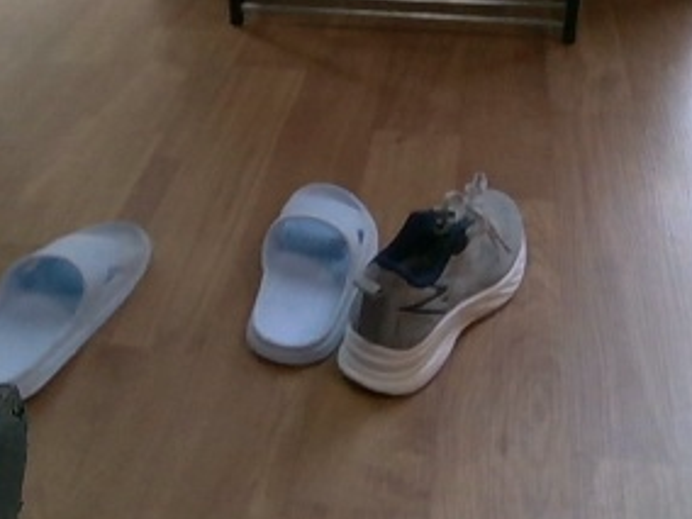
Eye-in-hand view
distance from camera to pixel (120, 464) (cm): 75.6
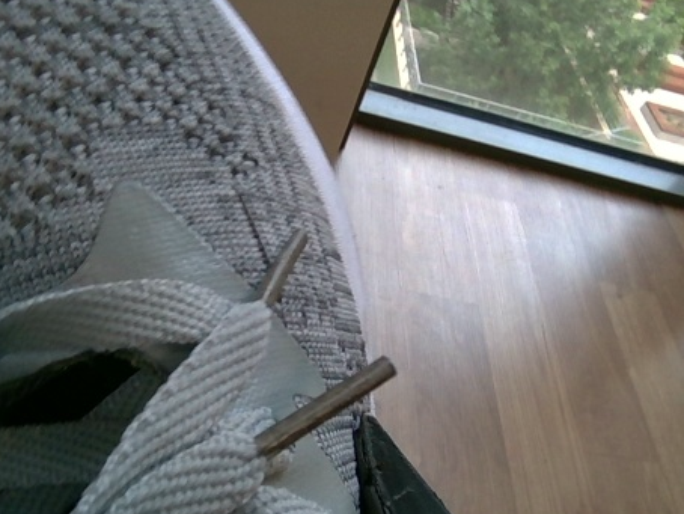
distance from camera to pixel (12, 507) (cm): 7.0
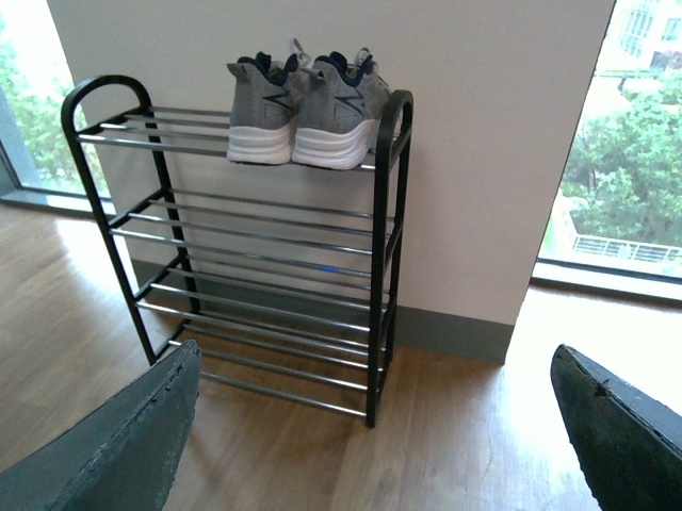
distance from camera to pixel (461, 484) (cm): 70.1
